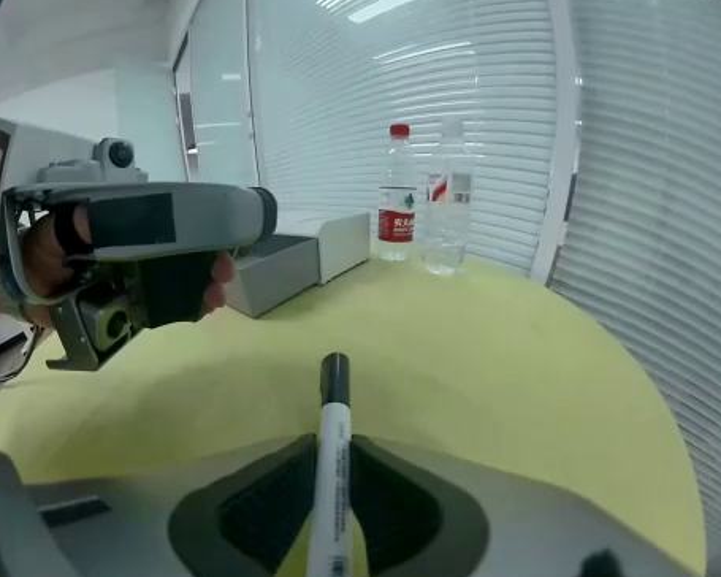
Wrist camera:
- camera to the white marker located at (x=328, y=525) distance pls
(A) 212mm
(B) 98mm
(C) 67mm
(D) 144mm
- (C) 67mm
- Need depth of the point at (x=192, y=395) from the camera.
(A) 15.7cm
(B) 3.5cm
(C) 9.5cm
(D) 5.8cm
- (A) 15.7cm
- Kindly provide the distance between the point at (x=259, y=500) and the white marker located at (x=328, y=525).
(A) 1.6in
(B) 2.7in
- (A) 1.6in
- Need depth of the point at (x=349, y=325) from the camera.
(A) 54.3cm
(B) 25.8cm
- (B) 25.8cm
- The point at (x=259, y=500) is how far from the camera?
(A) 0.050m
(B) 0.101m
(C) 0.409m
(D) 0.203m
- (A) 0.050m
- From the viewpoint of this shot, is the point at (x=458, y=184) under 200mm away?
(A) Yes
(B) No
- (B) No
